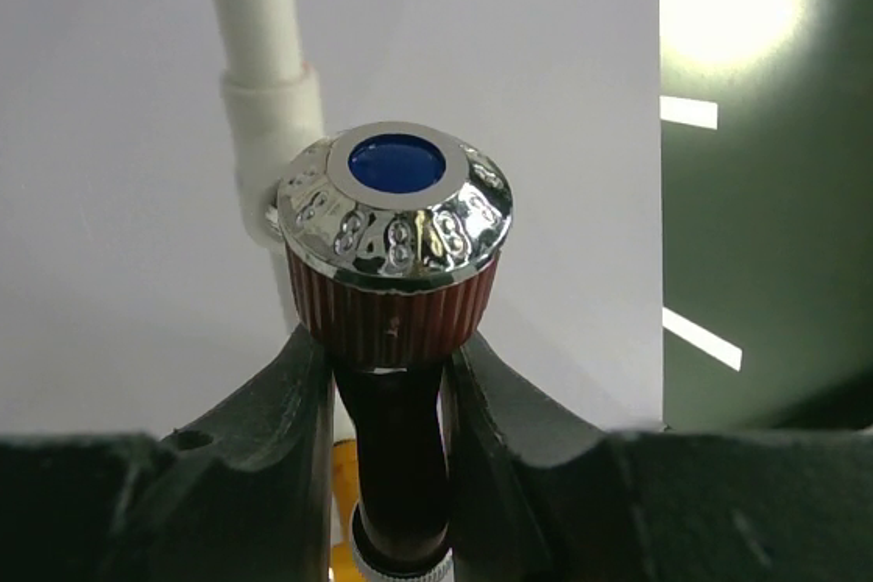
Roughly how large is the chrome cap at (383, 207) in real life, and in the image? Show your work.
Real size: about 3.9 cm
Opposite edges: (278, 207), (512, 207)
Size in pixels = 512 - 278 = 234 px
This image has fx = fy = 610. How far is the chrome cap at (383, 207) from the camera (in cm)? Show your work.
Depth = focal length * real size / size in pixels = 610 * 3.9 / 234 = 10.2 cm
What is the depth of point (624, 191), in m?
0.806
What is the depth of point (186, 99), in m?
0.585
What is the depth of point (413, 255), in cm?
9.5
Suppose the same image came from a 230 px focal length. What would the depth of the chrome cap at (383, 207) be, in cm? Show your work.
Depth = focal length * real size / size in pixels = 230 * 3.9 / 234 = 3.8 cm
